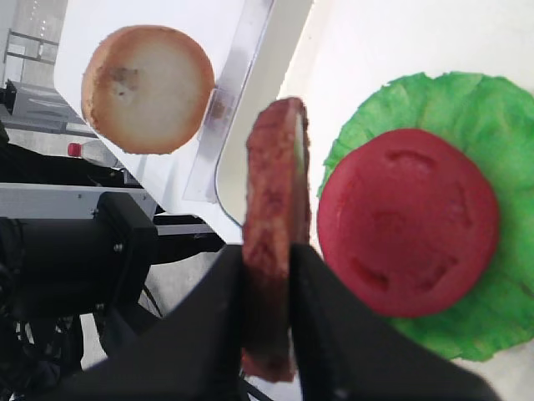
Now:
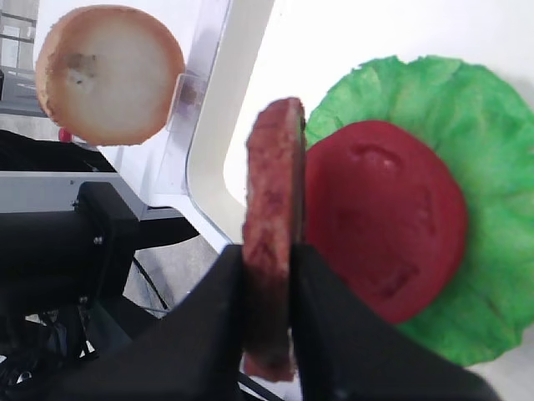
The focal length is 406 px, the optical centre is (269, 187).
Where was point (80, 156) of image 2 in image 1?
[85, 172]
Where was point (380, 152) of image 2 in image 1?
[413, 156]
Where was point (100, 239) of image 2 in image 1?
[120, 246]
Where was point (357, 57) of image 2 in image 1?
[382, 75]
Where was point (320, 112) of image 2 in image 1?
[351, 126]
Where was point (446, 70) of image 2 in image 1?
[469, 83]
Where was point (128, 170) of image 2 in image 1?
[150, 181]
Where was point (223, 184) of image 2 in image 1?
hidden
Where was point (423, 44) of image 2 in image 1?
[445, 65]
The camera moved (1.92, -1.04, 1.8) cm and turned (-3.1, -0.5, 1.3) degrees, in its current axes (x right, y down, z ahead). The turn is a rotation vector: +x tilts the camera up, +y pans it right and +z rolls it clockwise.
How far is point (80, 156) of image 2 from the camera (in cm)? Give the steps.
In image 1: (85, 172)
Lens distortion: small
With the camera's turn undone = (85, 172) rotated by (3.1, 0.5, -1.3) degrees = (88, 154)
Disparity in x = 88 - 80 = 8 px, too small to triangulate
Estimated depth ~ 141.3 cm
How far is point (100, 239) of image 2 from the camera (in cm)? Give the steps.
In image 1: (120, 246)
Lens distortion: small
With the camera's turn undone = (120, 246) rotated by (3.1, 0.5, -1.3) degrees = (126, 227)
Disparity in x = 126 - 100 = 26 px
Pixels from centre = 126 - 269 = -143 px
Depth = (focal length * move right - pixels from centre * move ahead) / disparity = (406 * 1.92 - (-143) * 1.8) / 26 = (779.52 - (-257.4)) / 26 = 1036.92 / 26 = 39.9 cm
